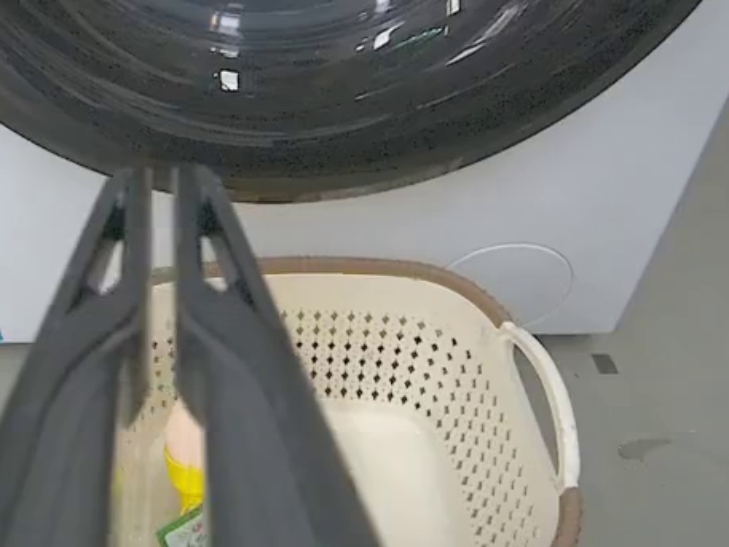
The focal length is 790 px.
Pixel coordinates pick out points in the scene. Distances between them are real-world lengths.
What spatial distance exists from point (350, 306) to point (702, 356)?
340 mm

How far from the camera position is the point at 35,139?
0.45m

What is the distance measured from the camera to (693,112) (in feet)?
1.83

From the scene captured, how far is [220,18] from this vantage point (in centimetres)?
46.5

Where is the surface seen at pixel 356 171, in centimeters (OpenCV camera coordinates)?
(-0.7, -6.2, 49.2)

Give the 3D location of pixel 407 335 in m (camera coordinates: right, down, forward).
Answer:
(0.028, 0.046, 0.630)

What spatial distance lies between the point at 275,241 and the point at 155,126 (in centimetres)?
16.2

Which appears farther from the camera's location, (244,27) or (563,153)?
(563,153)

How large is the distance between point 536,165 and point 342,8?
0.18 meters

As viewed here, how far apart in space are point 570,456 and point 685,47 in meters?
0.26

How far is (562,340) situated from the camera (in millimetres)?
766

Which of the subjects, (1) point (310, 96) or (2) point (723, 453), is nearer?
(1) point (310, 96)

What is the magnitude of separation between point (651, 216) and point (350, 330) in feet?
0.77

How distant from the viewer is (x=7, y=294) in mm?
596

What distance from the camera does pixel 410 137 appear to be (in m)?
0.48

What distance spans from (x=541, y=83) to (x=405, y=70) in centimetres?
7.6

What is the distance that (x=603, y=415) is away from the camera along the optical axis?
719 millimetres

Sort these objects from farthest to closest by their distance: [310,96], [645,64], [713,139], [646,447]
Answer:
[713,139] → [646,447] → [645,64] → [310,96]

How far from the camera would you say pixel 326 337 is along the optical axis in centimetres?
63.3

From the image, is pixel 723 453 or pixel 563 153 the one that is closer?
pixel 563 153

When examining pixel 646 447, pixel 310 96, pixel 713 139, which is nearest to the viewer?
pixel 310 96

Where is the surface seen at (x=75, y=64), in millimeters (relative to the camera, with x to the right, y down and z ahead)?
(-166, -118, 419)

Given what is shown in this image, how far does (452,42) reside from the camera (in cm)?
45.1
